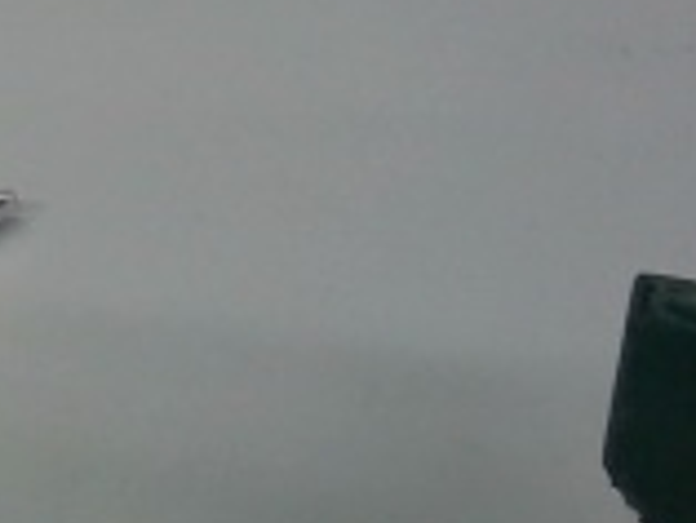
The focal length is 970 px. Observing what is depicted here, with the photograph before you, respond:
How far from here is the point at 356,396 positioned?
0.166m

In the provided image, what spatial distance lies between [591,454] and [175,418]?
0.215 feet

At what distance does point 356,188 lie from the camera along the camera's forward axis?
0.192 m

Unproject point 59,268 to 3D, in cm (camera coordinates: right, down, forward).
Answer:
(-5.6, 0.1, 18.0)

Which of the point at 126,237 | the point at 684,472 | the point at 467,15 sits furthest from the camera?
the point at 467,15

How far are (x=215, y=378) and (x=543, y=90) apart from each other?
0.090 meters

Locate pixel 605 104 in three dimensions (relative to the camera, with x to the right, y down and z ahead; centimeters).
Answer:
(4.8, -3.1, 20.4)

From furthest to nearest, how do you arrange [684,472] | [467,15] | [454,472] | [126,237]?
[467,15] → [126,237] → [454,472] → [684,472]

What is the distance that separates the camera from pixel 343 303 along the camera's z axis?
17.6 cm

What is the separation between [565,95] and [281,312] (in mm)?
75

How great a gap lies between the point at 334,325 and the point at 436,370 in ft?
0.062

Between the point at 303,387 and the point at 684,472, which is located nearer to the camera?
the point at 684,472

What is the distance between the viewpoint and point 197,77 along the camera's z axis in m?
0.210

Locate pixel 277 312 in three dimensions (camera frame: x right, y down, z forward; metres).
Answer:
(-0.013, 0.009, 0.175)

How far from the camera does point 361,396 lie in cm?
16.6

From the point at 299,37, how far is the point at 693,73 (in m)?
0.078

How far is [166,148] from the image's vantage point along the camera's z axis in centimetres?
19.9

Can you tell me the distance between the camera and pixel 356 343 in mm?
172

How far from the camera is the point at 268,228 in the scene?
186 mm

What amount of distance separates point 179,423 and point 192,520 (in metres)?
0.017

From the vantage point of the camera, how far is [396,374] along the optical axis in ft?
0.552

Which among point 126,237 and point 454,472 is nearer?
point 454,472

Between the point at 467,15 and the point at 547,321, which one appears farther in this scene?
the point at 467,15
